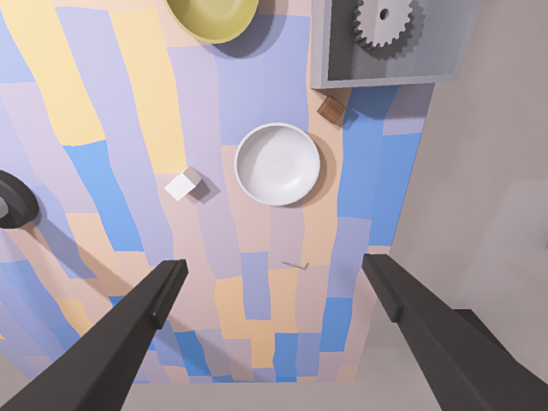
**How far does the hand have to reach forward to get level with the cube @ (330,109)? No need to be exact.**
0.20 metres

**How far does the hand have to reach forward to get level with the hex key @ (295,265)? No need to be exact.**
0.23 metres

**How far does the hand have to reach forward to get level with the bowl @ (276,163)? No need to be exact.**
0.22 metres

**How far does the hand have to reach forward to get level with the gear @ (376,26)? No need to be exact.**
0.19 metres

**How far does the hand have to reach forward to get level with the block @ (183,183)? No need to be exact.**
0.20 metres

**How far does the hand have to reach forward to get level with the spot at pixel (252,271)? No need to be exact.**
0.23 metres

